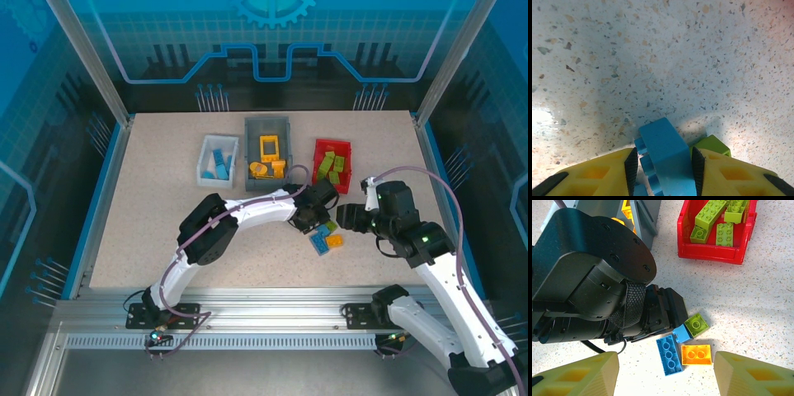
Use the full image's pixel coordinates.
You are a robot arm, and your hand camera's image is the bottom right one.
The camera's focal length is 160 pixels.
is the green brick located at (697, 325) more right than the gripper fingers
Yes
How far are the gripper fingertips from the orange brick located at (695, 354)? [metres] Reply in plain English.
Straight-line range from the fingertips to the orange brick located at (695, 354): 0.189 meters.
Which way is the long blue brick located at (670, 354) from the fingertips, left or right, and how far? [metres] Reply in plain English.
The left/right displacement of the long blue brick located at (670, 354) relative to the tool tip is 0.009 meters to the right.
